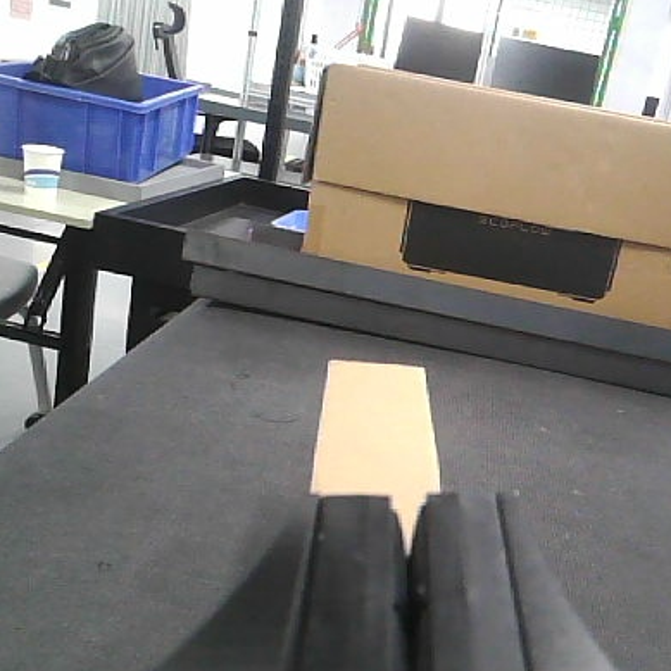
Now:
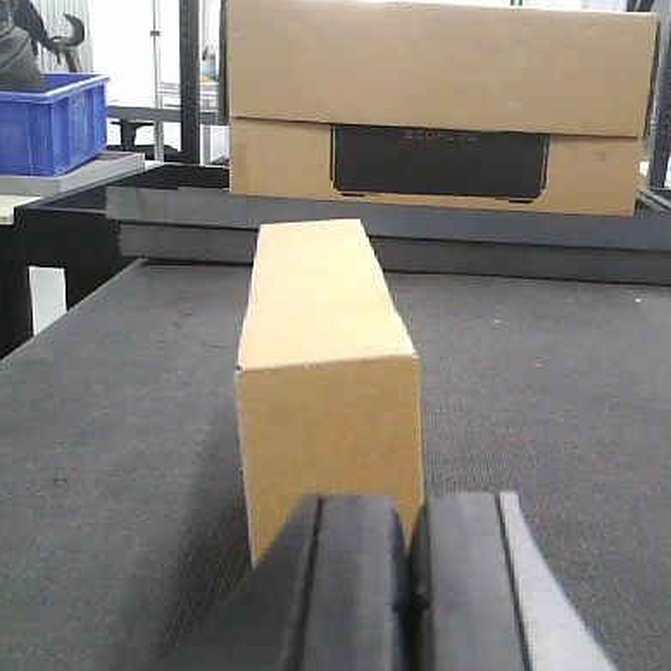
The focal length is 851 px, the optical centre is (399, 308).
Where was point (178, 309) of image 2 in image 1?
[236, 367]
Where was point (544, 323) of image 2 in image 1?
[589, 438]
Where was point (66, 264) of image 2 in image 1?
[135, 274]
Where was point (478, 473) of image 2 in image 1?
hidden
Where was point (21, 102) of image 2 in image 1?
[117, 109]
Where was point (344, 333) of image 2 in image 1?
hidden
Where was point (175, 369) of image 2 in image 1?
[225, 443]
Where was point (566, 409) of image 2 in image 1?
[598, 552]
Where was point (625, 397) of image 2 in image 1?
[658, 546]
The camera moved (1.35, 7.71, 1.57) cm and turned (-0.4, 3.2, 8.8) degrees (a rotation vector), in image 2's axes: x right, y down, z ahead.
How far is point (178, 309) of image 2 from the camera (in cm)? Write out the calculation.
Match in image 1: (236, 367)
Lens distortion: small
With the camera's turn undone = (236, 367) rotated by (0.4, -3.2, -8.8) degrees = (197, 390)
Parallax in y = 390 − 309 = 81 px
Pixels from centre = 390 − 308 = 82 px
Depth = (focal length × move down − pixels from centre × move ahead) / parallax = (851 × 7.71 − 82 × 1.57) / 81 = (6561.21 − 128.74) / 81 = 6432.47 / 81 = 79.4 cm
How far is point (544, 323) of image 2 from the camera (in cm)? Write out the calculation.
Match in image 1: (589, 438)
Lens distortion: small
With the camera's turn undone = (589, 438) rotated by (0.4, -3.2, -8.8) degrees = (557, 404)
Parallax in y = 404 − 323 = 81 px
Pixels from centre = 404 − 308 = 96 px
Depth = (focal length × move down − pixels from centre × move ahead) / parallax = (851 × 7.71 − 96 × 1.57) / 81 = (6561.21 − 150.72) / 81 = 6410.49 / 81 = 79.1 cm
